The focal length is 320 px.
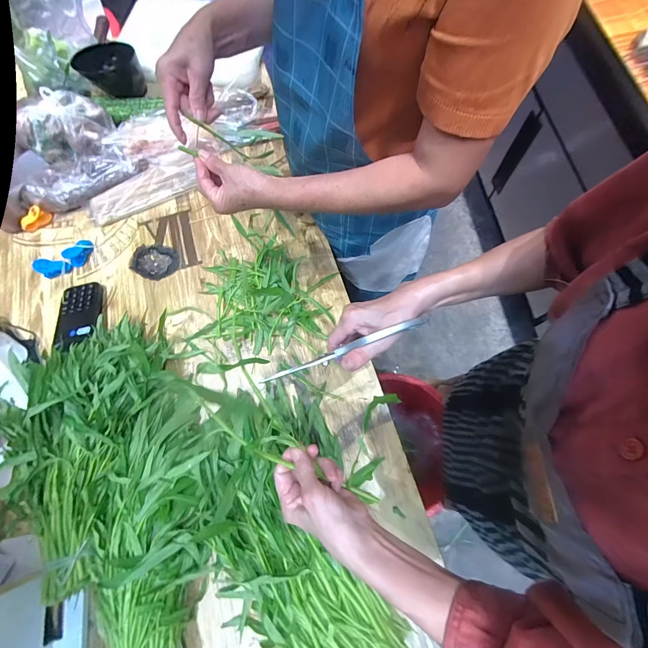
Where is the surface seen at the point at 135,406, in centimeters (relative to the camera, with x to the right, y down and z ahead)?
(-30.4, 13.2, 51.6)

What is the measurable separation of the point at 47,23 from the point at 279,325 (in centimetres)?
90.9

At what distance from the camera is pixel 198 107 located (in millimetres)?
411

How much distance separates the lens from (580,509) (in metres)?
0.20

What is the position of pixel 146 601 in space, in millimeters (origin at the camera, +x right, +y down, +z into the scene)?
(-223, 348, 401)

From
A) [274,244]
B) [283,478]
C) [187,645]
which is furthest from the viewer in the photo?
[274,244]

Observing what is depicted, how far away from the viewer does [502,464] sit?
16.11 inches

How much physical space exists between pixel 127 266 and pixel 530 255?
68.7cm

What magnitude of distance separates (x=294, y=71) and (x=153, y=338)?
0.48 meters

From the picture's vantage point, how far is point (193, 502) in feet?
1.47

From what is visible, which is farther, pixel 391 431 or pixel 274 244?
pixel 274 244

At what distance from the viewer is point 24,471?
44.3 centimetres

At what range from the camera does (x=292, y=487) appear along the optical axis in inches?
13.52

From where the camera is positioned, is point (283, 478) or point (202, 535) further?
point (202, 535)

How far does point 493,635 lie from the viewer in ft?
0.85

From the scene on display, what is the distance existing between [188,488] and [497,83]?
1.954ft

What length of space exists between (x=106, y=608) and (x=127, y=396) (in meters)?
0.27

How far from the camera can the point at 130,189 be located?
2.248 ft

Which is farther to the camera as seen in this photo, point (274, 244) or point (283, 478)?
point (274, 244)

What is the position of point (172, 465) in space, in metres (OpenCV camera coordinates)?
(-0.218, 0.205, 0.462)

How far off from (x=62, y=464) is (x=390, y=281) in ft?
2.12

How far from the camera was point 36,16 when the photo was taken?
0.74 meters

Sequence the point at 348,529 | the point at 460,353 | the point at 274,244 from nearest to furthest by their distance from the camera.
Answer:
1. the point at 348,529
2. the point at 274,244
3. the point at 460,353
